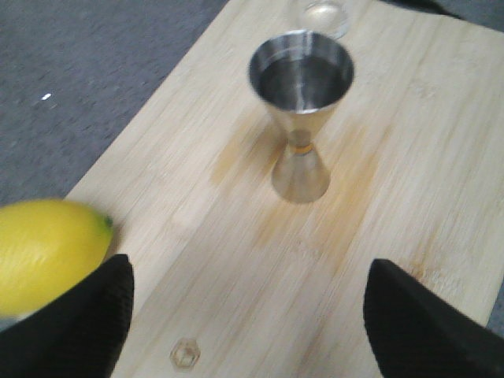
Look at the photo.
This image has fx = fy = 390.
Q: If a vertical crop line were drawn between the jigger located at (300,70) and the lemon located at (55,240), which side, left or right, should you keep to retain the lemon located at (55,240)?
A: left
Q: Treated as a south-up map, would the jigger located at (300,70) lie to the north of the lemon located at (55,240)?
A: no
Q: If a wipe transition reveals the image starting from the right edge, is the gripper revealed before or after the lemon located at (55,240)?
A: before
